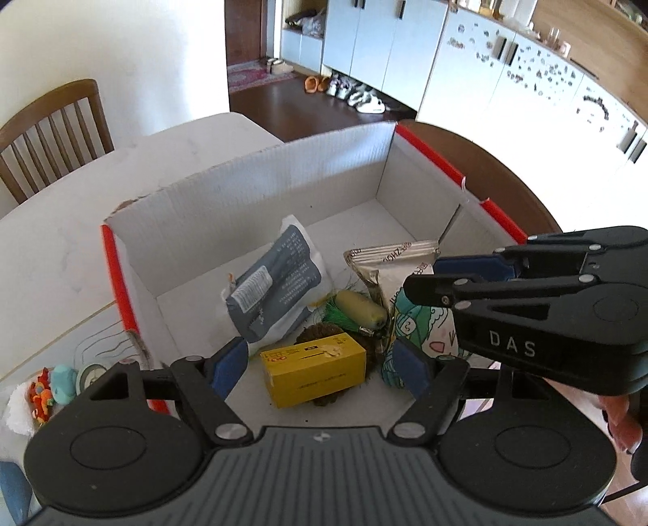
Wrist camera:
What depth would a depth sensor at the camera report for pixel (462, 270), in mm? Roughly is fine. Leave out the unit.
Answer: 168
Distance, pixel (389, 171) to pixel (462, 270), in mm? Roughly is fine. Leave out the unit.
Answer: 180
How far off is pixel (241, 144) from whoever took this picture, in mm? Roughly is fine. Leave out the unit.
Answer: 402
Checking: how far is pixel (320, 367) from my camera right now, in mm? Roughly is fine. Leave out the unit.
Answer: 195
Pixel (558, 109) and pixel (371, 64): which is further from the camera?
Answer: pixel (371, 64)
How far is pixel (304, 124) from me, looking through this camera, in mm? Roughly is fine. Leave out the unit.
Answer: 1838
